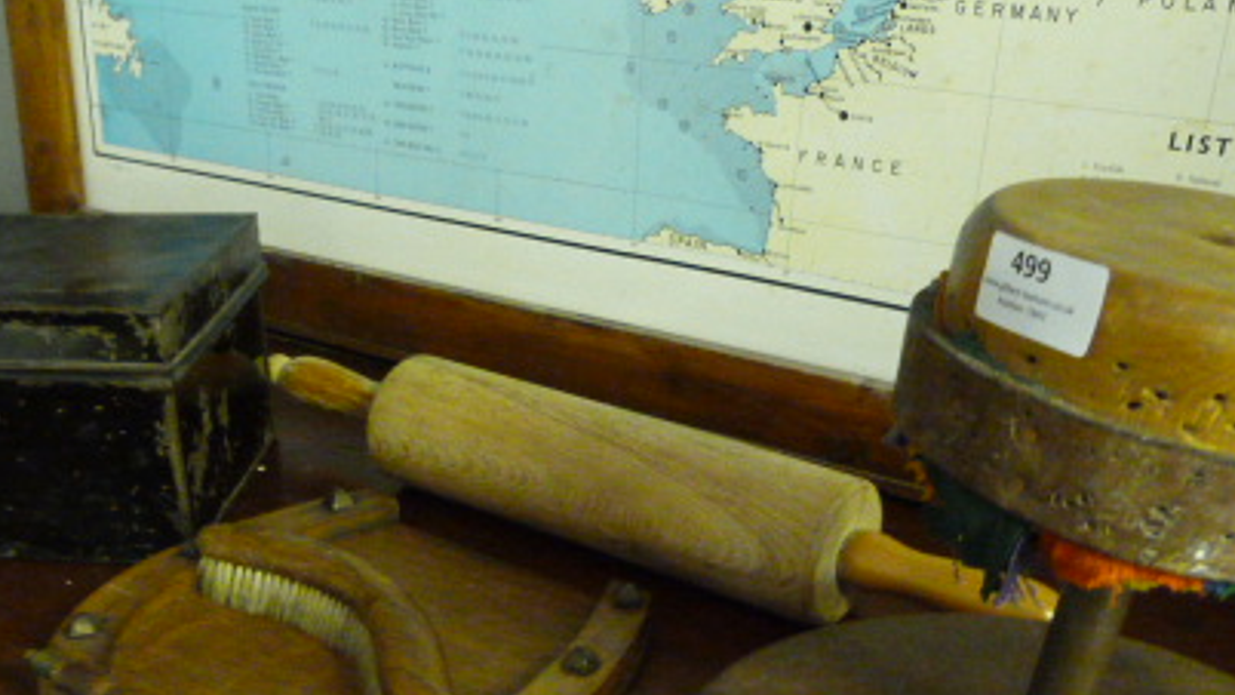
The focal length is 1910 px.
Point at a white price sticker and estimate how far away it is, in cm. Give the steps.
Position in the image: (1042, 293)
Opposite edges: (984, 269), (1098, 318)
Span in the image = sqrt((1098 - 984)^2 + (318 - 269)^2) = 124 px
Real span ≈ 3.6 cm
Depth = focal length * real span / span in the image = 1910 * 3.6 / 124 = 55.5 cm
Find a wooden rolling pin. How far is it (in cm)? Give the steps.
Position in the image: (643, 490)
Opposite edges: (268, 367), (1049, 613)
Span in the image = sqrt((1049 - 268)^2 + (613 - 367)^2) = 819 px
Real span ≈ 38.0 cm
Depth = focal length * real span / span in the image = 1910 * 38.0 / 819 = 88.6 cm
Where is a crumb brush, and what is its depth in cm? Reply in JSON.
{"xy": [400, 671], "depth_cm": 76.3}
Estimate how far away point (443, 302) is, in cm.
112.4
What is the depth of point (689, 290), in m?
1.040
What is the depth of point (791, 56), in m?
0.961
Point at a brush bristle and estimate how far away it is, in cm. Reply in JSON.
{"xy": [311, 622], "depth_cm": 83.9}
